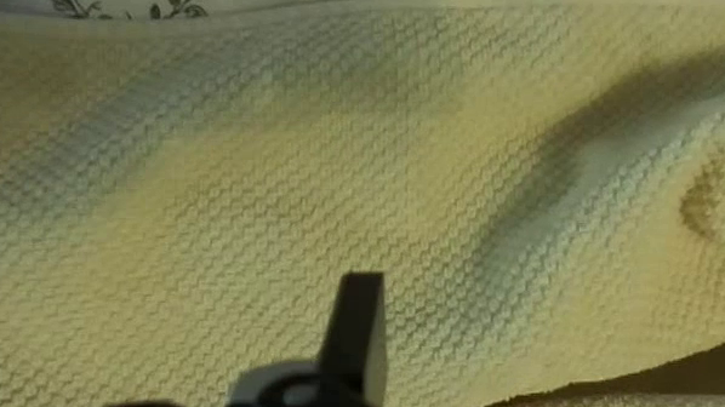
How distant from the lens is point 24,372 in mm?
277

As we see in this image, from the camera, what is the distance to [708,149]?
269mm

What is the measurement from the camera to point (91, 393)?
0.282 metres

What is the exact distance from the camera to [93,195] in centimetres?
28.1

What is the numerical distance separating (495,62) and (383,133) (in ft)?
0.143

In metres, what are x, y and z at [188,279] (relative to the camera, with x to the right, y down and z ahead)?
(-0.054, 0.024, 0.289)

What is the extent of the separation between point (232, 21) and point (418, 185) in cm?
8.2

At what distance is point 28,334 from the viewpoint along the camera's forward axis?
27.9 centimetres

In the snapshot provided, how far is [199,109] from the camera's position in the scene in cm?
27.9

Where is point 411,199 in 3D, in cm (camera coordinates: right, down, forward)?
(1.7, -0.1, 29.5)

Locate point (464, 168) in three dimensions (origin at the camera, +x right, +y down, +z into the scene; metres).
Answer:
(0.035, -0.012, 0.297)

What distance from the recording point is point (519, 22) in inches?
11.59

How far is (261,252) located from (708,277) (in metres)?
0.148

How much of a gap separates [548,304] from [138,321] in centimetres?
12.8

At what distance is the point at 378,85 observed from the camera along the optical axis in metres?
0.285

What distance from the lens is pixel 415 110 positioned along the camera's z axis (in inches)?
11.35

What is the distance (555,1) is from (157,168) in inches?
5.56

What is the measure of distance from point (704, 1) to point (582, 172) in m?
0.078
